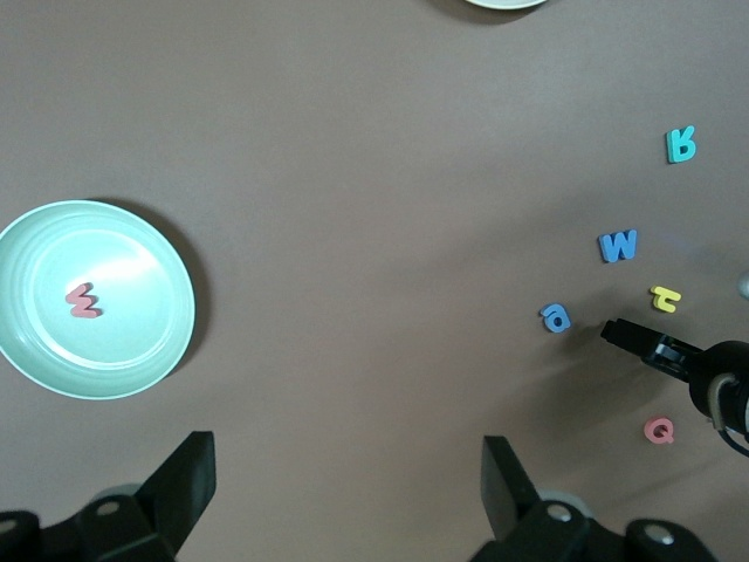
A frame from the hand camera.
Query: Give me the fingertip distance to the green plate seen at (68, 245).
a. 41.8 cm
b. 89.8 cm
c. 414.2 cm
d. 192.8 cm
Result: a. 41.8 cm
